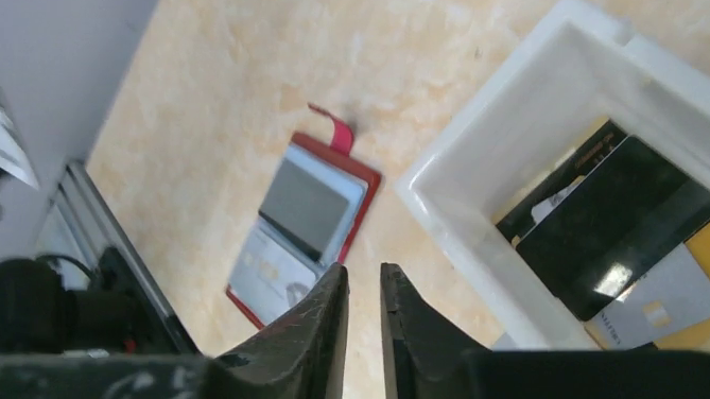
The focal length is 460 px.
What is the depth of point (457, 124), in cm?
21.8
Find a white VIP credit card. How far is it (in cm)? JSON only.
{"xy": [673, 299], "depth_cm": 21.3}
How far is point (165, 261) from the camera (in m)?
0.48
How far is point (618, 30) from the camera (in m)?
0.18
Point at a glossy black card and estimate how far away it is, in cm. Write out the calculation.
Location: (638, 205)
Edges: (551, 291), (678, 169)
Span in the image = sqrt((678 - 551)**2 + (291 - 169)**2) = 176 px
True span ~ 8.6 cm
Depth = focal length * true span / span in the image = 460 * 8.6 / 176 = 22.5 cm
